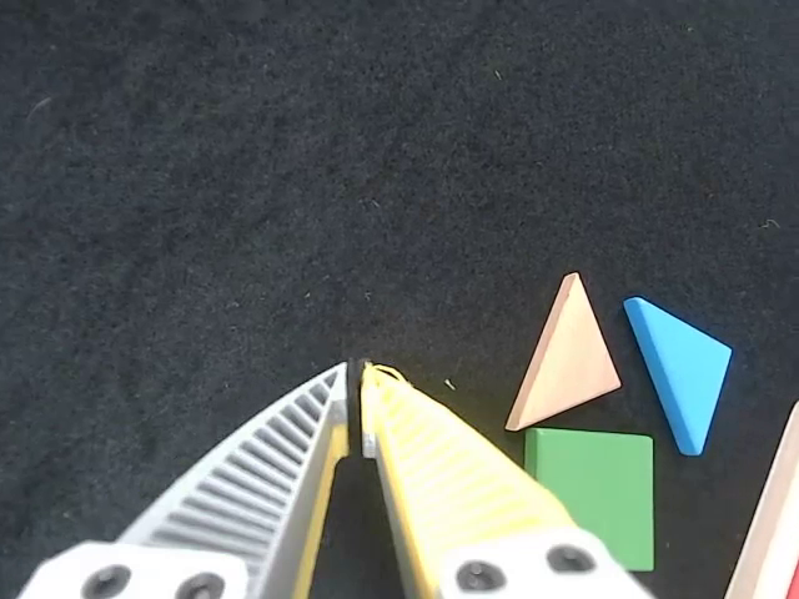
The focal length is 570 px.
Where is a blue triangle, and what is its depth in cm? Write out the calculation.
Location: (681, 367)
Edges: (651, 381), (732, 350)
Size in the image = √((732 - 651)² + (381 - 350)²) = 87 px
True size ≈ 2.5 cm
Depth = focal length · true size / size in the image = 570 · 2.5 / 87 = 16.4 cm
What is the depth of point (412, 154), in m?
0.17
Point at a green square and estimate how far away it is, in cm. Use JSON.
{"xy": [592, 486], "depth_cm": 15.1}
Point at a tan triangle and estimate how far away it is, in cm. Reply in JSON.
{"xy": [567, 355], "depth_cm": 15.7}
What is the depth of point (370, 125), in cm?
16.7
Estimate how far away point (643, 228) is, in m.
0.18
